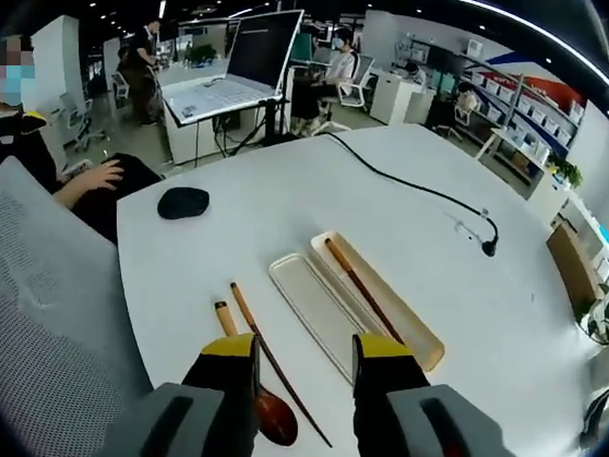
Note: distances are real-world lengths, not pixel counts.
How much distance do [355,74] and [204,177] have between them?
2183 mm

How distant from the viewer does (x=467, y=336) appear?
0.254 m

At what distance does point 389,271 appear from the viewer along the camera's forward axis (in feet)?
1.083

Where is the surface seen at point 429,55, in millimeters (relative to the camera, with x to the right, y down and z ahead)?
(2100, -2919, 2622)

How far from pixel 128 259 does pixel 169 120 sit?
5.980 feet

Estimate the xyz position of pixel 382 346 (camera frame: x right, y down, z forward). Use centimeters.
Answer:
(3.3, 4.9, 8.3)

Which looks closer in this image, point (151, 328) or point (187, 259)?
point (151, 328)

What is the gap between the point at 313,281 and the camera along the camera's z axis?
11.90 inches

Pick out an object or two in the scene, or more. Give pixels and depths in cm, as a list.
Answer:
- pale lid (315, 300): 28.4 cm
- cutlery case (393, 305): 27.4 cm
- black mouse (182, 203): 35.3 cm
- white table (267, 195): 42.1 cm
- dark chopstick (278, 371): 21.6 cm
- wooden spoon (277, 420): 16.9 cm

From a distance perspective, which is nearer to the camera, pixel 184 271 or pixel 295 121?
pixel 184 271

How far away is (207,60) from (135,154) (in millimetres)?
1464

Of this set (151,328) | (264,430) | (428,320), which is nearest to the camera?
(264,430)

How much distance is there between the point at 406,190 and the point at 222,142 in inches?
82.97

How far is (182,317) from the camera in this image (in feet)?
0.799

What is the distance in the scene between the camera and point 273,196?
1.382 feet

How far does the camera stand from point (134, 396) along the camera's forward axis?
6.47 inches

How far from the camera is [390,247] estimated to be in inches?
14.35

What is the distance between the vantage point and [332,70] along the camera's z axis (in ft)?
6.073
